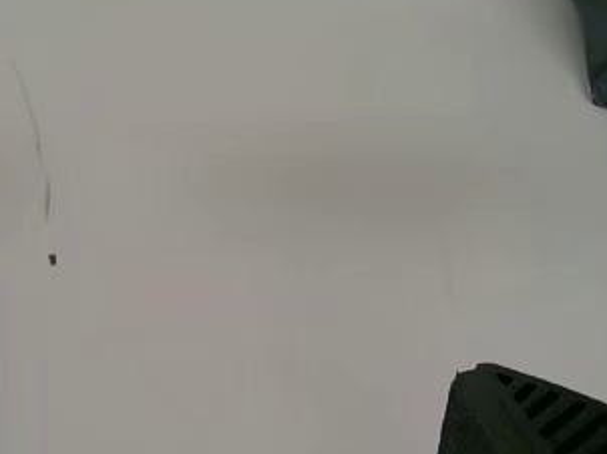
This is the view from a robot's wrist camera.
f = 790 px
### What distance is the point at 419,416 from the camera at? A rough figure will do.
roughly 44 centimetres

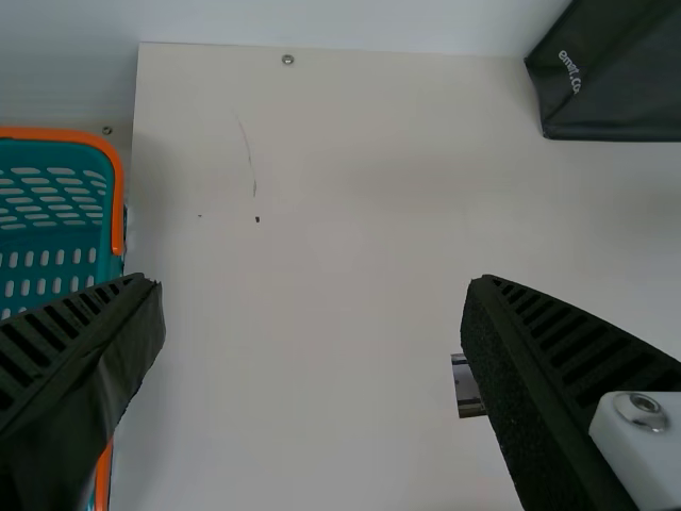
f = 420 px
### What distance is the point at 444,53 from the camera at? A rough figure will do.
roughly 54 centimetres

